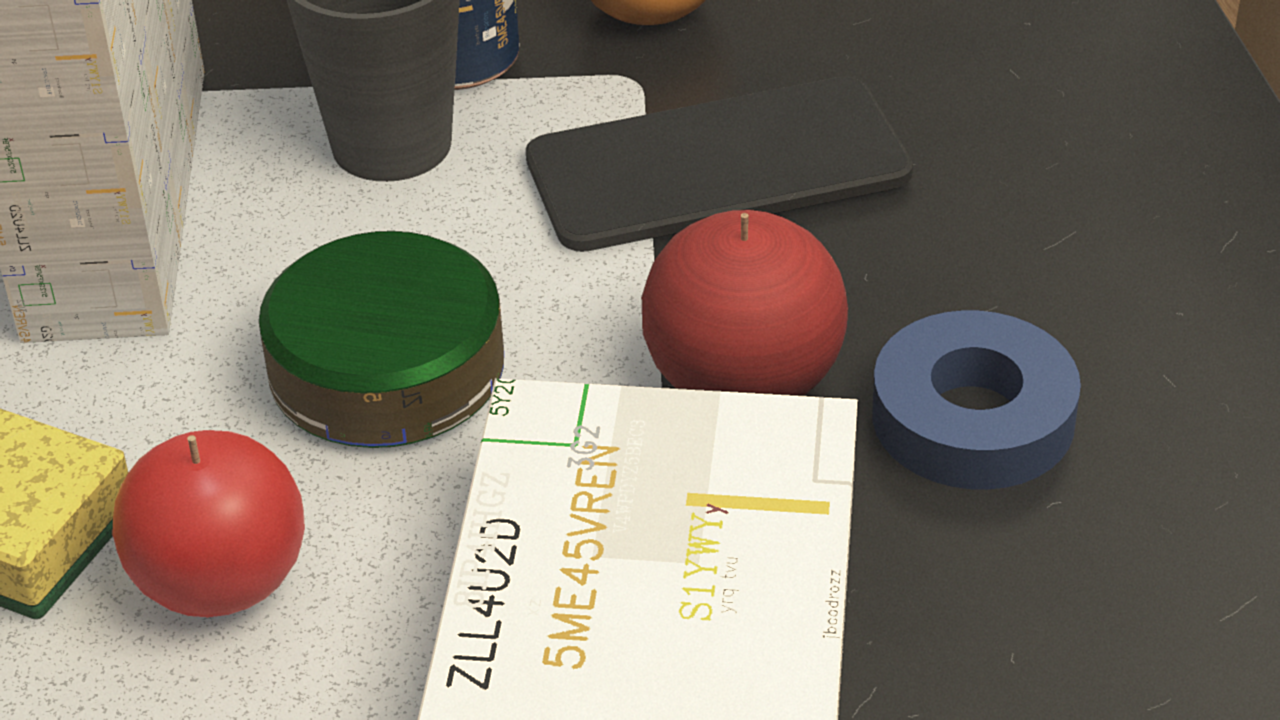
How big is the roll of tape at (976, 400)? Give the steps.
Actual size ≈ 7.0 cm
Edges: (873, 394), (1077, 406)
Apparent size = √((1077 - 873)² + (406 - 394)²) = 204 px
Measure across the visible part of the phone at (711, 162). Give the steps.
Actual size ≈ 14.3 cm
Edges: (541, 197), (891, 127)
Apparent size = √((891 - 541)² + (197 - 127)²) = 357 px
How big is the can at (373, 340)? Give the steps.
Actual size ≈ 8.3 cm
Edges: (264, 357), (501, 321)
Apparent size = √((501 - 264)² + (357 - 321)²) = 240 px
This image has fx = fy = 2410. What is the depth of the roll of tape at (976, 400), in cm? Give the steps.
Depth = focal length · actual size / apparent size = 2410 · 7.0 / 204 = 82.7 cm
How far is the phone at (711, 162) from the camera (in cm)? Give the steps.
Depth = focal length · actual size / apparent size = 2410 · 14.3 / 357 = 96.5 cm
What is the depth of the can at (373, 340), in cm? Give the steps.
Depth = focal length · actual size / apparent size = 2410 · 8.3 / 240 = 83.3 cm
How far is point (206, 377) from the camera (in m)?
0.871
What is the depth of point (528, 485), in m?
0.765
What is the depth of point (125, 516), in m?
0.759
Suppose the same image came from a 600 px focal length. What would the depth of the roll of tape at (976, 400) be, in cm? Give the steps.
Depth = focal length · actual size / apparent size = 600 · 7.0 / 204 = 20.6 cm
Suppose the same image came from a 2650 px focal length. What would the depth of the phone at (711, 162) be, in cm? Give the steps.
Depth = focal length · actual size / apparent size = 2650 · 14.3 / 357 = 106.1 cm
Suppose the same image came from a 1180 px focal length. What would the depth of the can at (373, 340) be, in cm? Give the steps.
Depth = focal length · actual size / apparent size = 1180 · 8.3 / 240 = 40.8 cm
